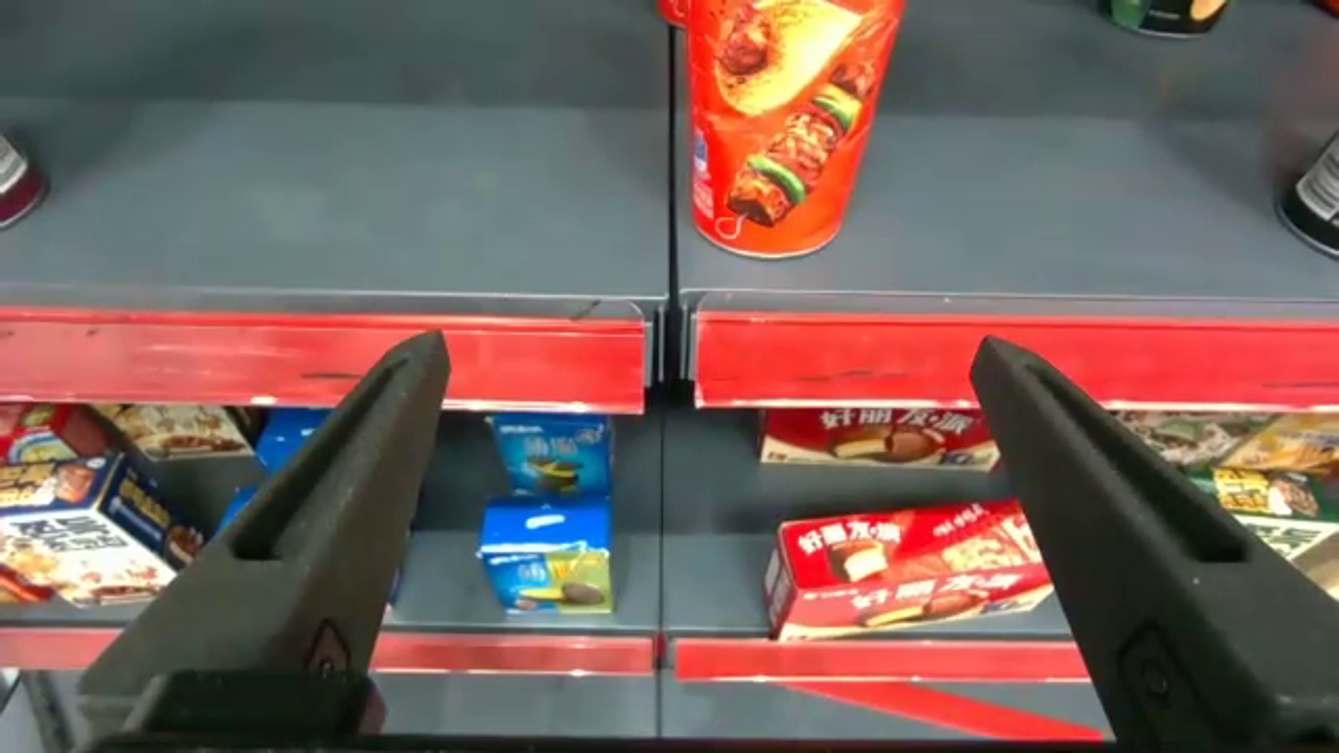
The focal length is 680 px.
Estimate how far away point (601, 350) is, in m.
0.27
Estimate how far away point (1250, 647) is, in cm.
6.7
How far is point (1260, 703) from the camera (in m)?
0.06
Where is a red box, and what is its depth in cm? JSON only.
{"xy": [881, 572], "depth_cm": 49.9}
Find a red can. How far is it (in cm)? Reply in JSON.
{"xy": [787, 55], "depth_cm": 22.4}
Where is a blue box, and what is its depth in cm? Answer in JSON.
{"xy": [540, 540], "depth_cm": 49.0}
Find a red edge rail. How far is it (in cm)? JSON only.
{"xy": [80, 354], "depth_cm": 27.0}
